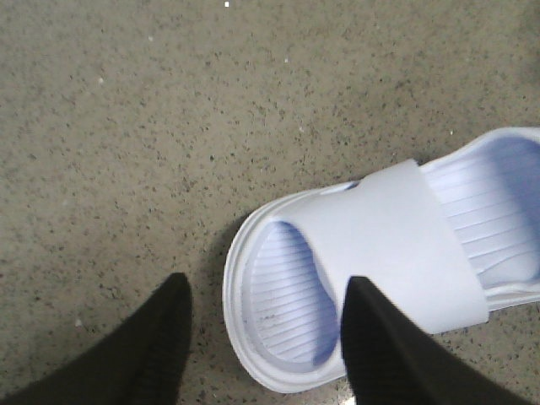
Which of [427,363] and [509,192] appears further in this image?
[509,192]

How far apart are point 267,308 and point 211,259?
0.207ft

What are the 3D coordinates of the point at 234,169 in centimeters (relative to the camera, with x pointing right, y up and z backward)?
(-2.4, 1.1, -27.9)

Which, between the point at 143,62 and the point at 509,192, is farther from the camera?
the point at 143,62

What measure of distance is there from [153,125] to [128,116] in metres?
0.02

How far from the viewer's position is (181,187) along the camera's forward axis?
266 millimetres

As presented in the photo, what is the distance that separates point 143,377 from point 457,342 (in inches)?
9.35

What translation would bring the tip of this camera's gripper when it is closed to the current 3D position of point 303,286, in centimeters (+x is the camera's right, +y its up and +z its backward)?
(1.6, -1.6, -8.6)

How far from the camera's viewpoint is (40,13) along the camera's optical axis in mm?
304

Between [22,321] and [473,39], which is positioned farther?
[473,39]

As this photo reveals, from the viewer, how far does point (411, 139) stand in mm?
321

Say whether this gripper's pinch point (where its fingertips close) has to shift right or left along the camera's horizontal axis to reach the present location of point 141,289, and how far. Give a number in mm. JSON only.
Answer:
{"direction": "left", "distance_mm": 72}

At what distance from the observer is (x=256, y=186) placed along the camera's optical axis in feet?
0.91

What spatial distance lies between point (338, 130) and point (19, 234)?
0.22 meters

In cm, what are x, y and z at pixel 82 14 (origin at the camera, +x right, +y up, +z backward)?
(-13.9, 12.7, -31.1)

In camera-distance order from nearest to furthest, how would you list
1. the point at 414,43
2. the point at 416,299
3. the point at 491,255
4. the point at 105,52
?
the point at 416,299, the point at 491,255, the point at 105,52, the point at 414,43

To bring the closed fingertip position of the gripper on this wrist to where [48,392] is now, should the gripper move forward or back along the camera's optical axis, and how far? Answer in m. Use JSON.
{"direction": "back", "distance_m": 0.055}

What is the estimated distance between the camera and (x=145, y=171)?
0.873 ft

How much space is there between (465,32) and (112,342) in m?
0.41

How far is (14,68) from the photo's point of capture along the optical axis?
0.920 ft

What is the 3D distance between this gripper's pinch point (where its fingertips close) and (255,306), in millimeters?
87

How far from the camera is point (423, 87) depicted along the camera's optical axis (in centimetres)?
34.7

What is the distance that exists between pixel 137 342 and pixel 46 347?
0.17 m

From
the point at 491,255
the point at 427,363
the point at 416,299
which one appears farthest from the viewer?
the point at 491,255

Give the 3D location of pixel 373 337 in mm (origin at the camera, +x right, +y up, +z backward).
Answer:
(22, -33, -91)

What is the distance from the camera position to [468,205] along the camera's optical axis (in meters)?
0.25

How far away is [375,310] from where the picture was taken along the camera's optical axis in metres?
0.09
